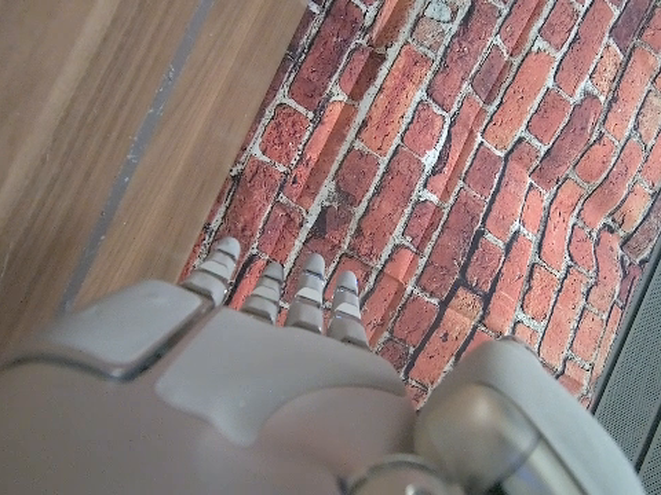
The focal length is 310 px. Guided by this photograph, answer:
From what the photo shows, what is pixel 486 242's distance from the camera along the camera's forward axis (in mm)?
548

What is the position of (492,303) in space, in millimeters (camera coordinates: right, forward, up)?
(295, 541, -94)

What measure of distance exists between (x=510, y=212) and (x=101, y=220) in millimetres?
606

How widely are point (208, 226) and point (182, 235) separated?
0.288 ft

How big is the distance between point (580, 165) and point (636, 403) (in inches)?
35.09

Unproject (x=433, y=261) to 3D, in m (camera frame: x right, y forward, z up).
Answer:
(0.183, 0.534, -0.024)

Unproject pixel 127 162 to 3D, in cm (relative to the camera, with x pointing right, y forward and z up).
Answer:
(-14.8, 23.3, 5.7)

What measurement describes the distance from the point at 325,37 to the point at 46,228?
473mm

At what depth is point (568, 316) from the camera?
0.572 m

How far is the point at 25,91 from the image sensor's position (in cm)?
14.1

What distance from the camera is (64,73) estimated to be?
0.155 m

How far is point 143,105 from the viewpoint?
0.223 metres

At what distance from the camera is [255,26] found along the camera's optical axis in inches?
13.62

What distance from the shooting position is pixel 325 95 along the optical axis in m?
0.512

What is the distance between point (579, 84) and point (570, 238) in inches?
10.74

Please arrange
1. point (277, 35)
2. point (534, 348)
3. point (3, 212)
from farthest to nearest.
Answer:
point (534, 348) → point (277, 35) → point (3, 212)

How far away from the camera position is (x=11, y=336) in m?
0.196

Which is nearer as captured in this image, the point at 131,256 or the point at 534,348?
the point at 131,256

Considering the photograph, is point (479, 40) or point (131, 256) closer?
point (131, 256)

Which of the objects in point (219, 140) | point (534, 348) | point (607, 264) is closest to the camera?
point (219, 140)

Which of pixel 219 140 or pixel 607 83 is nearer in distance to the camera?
pixel 219 140

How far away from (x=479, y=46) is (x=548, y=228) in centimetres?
34.2

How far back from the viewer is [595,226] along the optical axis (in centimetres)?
61.7
